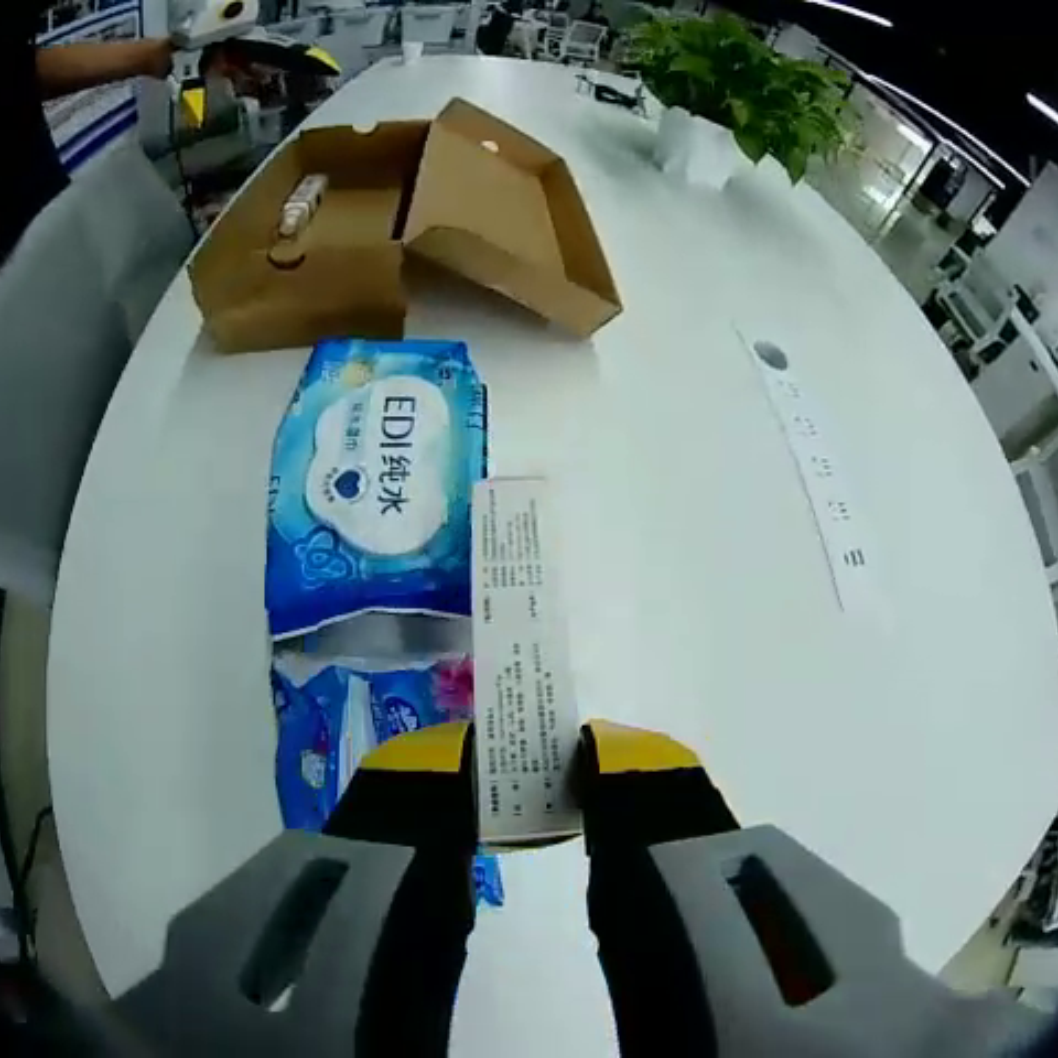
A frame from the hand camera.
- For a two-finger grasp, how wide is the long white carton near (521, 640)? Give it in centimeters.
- Approx. 2.6 cm.
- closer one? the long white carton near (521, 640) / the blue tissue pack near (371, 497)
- The long white carton.
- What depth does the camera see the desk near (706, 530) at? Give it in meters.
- Approx. 0.294 m.
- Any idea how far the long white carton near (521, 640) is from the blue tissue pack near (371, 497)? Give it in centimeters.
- Approx. 13.1 cm.
